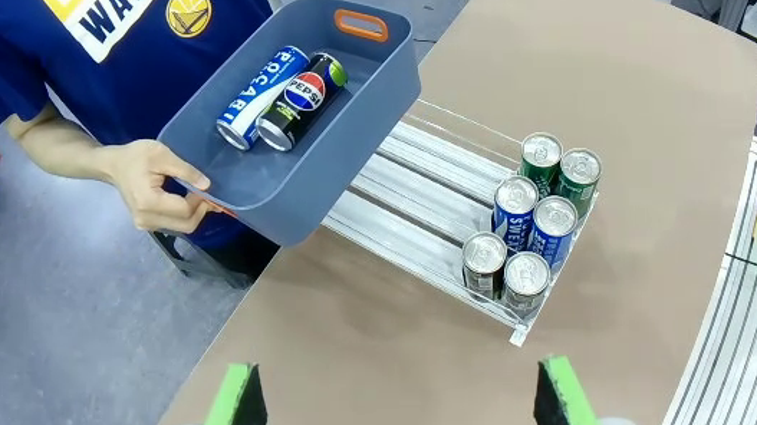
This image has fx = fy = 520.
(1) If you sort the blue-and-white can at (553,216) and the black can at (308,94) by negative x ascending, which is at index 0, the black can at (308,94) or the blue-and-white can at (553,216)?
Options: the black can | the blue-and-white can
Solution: the blue-and-white can
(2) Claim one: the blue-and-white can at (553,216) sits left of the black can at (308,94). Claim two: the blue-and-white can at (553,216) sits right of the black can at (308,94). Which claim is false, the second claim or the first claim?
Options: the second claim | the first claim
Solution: the first claim
